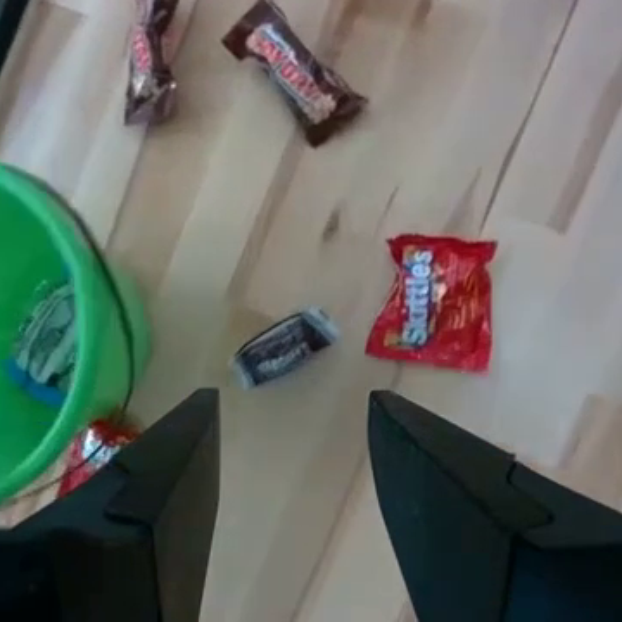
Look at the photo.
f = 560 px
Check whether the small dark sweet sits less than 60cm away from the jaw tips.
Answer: yep
